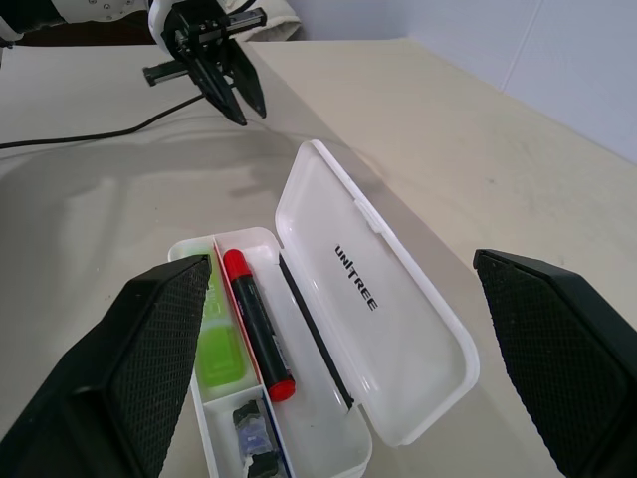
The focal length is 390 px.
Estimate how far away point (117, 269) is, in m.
0.314
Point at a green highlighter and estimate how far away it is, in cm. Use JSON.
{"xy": [220, 365], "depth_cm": 25.2}
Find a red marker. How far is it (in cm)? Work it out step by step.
Location: (275, 370)
Opposite edges: (246, 329), (269, 320)
Size in the image = √((269 − 246)² + (329 − 320)²) = 25 px
Physical size ≈ 1.7 cm
Depth = focal length × physical size / size in the image = 390 × 1.7 / 25 = 26.5 cm
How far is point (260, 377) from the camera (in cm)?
24.2
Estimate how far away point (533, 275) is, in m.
0.077
